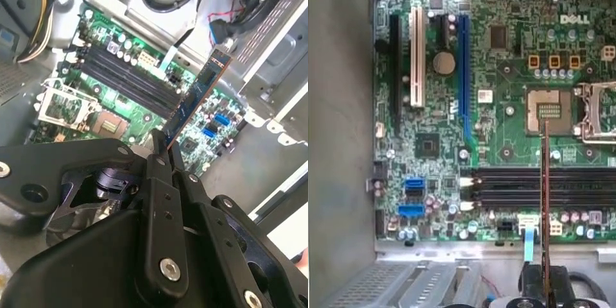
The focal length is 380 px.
Along the camera's viewing axis, the green motherboard at (x=499, y=132) is 0.347m out.
The Euclidean distance from the green motherboard at (x=499, y=132) to point (x=455, y=301) measures 0.154m.
Measured from the camera, point (x=455, y=301) is 0.258m away.
The distance from point (x=544, y=65) to point (x=368, y=64) is 0.157m.
The picture puts point (x=502, y=195) at a depth of 0.341m.
Point (x=544, y=65) is at a depth of 0.340m.
Judging by eye, point (x=407, y=109) is 0.357m from the camera.
